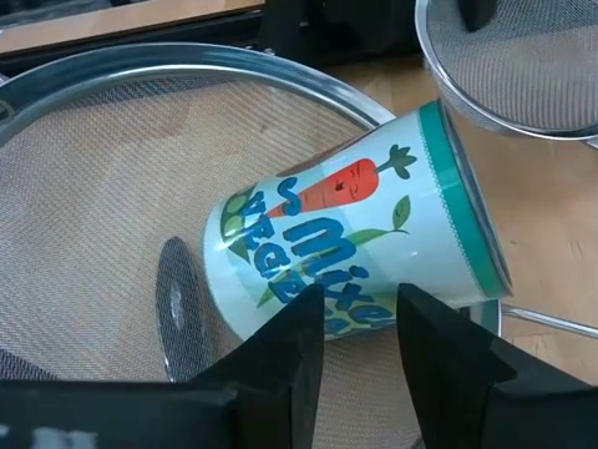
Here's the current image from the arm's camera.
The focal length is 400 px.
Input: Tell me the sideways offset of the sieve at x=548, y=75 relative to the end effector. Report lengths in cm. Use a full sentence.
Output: The side-to-side move that centers the gripper on the sieve at x=548, y=75 is 10.1 cm right.
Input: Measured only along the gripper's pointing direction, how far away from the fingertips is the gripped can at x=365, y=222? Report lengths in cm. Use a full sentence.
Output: The axial distance from the jaws to the gripped can at x=365, y=222 is 1.1 cm.
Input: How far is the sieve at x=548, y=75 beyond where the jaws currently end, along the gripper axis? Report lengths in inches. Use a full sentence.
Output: Only counting the approach direction, the sieve at x=548, y=75 is forward of the fingertip plane by 4.5 in.
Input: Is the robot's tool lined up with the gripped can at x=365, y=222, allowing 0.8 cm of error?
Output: No
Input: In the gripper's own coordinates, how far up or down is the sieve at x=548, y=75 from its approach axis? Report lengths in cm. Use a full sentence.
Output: The gripper's vertical error to the sieve at x=548, y=75, expressed in its own frame, is 5.9 cm up.
